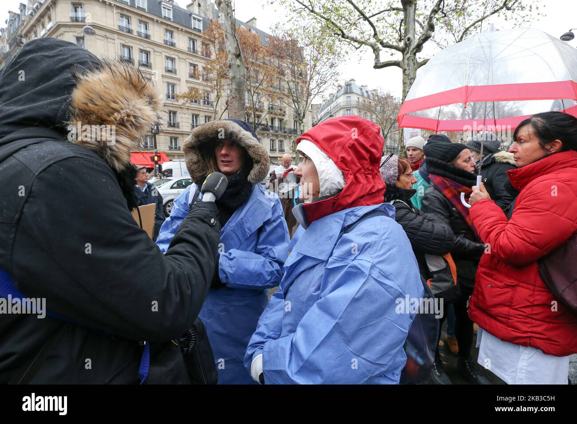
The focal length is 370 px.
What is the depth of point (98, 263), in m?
0.83
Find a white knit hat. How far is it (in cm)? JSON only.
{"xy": [323, 169], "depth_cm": 122.1}
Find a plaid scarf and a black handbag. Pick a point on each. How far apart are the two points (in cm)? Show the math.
Plaid scarf: at (455, 197), depth ≈ 207.2 cm
Black handbag: at (183, 359), depth ≈ 113.4 cm
Difference in the image plane ≈ 137.0 cm
Depth difference = 207.2 - 113.4 = 93.8 cm
Total distance = sqrt(difference in the image plane^2 + depth difference^2) = sqrt(137.0^2 + 93.8^2) = 166.0 cm
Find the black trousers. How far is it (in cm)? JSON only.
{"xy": [460, 323], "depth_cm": 230.0}
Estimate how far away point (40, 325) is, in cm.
85.0
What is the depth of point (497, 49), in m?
1.81
